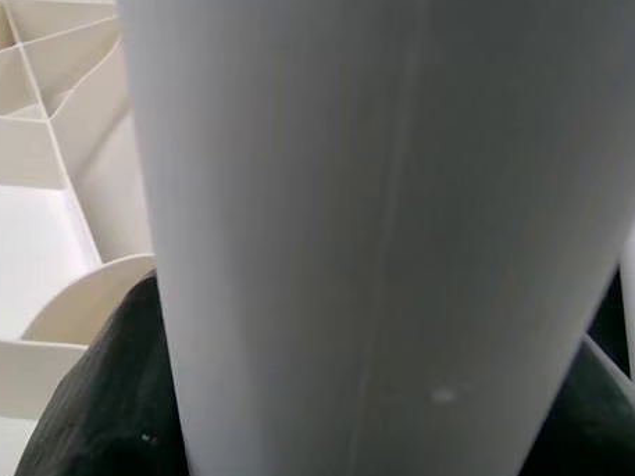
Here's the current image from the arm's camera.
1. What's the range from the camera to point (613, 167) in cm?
Approximately 5.3 centimetres
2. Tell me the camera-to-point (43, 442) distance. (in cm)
Approximately 5.5 centimetres
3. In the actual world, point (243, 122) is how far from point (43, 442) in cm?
Approximately 3.8 centimetres
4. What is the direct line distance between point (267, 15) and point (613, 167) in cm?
Approximately 3.4 centimetres
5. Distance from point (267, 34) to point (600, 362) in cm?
Approximately 5.3 centimetres
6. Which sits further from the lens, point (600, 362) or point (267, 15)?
Point (600, 362)
